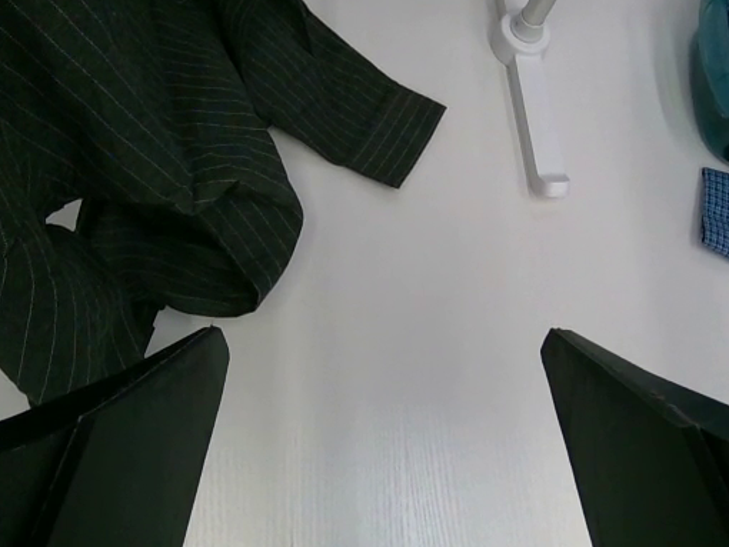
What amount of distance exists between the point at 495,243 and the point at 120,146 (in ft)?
1.097

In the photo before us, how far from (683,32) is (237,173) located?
0.569m

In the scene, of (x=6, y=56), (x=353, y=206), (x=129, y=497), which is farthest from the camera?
(x=353, y=206)

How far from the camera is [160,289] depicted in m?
0.411

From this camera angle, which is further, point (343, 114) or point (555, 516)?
point (343, 114)

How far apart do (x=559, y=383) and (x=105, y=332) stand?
0.259 meters

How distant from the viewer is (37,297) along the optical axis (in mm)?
244

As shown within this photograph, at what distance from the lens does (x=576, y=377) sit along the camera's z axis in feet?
0.412

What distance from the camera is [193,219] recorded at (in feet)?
1.367

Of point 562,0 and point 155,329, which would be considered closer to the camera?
point 155,329

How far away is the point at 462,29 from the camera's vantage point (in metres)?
0.588

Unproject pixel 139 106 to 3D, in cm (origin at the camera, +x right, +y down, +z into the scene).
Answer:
(-11.6, -8.6, 29.3)

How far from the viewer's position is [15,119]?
0.256m

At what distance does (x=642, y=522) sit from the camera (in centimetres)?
9.2

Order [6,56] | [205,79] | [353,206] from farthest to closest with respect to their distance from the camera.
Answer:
[353,206] > [205,79] > [6,56]

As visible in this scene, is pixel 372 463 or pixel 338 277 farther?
pixel 338 277

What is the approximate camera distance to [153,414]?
0.106 meters

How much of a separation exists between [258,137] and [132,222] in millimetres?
120

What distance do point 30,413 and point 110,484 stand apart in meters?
0.017

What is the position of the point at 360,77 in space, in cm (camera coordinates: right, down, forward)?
(-0.3, -19.1, 54.3)

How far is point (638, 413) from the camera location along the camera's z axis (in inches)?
3.69

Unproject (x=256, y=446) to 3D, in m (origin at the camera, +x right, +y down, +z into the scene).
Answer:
(-0.083, 0.134, 0.436)

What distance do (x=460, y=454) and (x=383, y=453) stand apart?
0.209 ft
